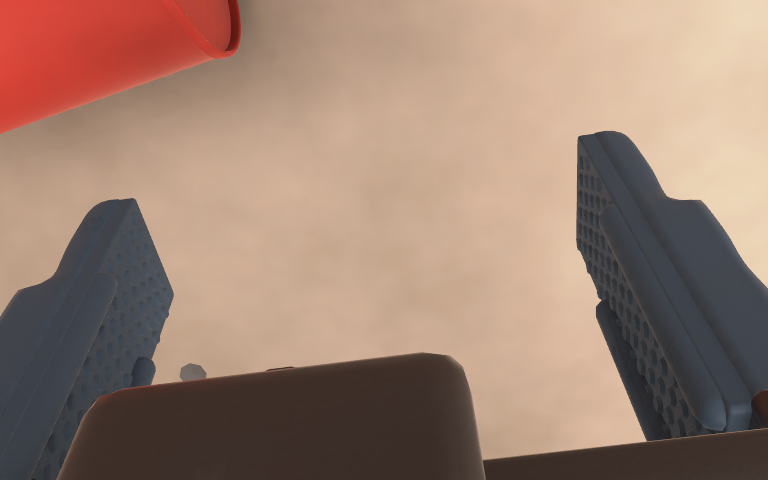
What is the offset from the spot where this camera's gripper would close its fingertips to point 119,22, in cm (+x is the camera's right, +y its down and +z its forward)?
(-6.4, -5.2, 2.5)

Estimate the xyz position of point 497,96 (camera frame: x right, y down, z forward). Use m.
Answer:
(0.043, -0.055, 0.270)

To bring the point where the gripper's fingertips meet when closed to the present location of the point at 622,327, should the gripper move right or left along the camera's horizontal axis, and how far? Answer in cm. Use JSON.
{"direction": "right", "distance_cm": 4.8}

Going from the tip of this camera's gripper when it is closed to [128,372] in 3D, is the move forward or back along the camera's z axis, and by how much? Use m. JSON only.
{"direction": "back", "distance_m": 0.019}

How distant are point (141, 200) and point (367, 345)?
0.125 meters

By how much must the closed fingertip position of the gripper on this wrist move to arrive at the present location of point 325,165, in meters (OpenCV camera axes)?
(-0.019, -0.026, 0.128)

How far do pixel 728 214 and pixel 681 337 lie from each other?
0.234m

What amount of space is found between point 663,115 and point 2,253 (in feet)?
0.927

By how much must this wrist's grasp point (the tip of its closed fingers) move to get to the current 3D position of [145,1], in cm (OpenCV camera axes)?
(-5.6, -5.6, 2.2)

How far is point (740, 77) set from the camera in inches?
10.55

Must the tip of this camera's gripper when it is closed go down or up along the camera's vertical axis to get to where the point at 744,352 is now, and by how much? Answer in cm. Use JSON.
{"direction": "down", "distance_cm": 1.9}

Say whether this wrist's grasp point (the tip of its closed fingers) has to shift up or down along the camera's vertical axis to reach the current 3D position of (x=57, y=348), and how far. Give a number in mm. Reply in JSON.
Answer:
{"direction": "down", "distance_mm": 22}

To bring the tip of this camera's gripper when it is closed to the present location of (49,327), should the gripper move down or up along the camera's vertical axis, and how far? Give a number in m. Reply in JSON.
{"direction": "down", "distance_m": 0.019}

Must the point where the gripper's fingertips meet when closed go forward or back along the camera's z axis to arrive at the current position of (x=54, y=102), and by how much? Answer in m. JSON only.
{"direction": "forward", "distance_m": 0.049}

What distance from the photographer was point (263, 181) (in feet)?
0.950

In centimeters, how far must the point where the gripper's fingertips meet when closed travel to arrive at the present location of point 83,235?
5.8

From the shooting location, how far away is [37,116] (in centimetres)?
21.5

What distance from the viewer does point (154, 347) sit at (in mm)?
153

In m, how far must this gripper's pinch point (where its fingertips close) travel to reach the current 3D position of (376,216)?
0.142

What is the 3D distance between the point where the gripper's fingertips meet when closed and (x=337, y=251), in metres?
0.153
